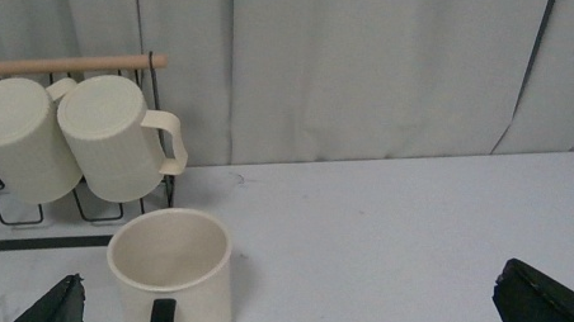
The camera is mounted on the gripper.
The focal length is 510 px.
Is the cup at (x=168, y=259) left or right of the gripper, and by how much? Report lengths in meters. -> About 0.063 meters to the left, I think.
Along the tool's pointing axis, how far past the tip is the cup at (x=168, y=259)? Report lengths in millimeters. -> Approx. 273 millimeters.
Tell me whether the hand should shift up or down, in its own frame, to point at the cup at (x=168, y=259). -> You'd move down.
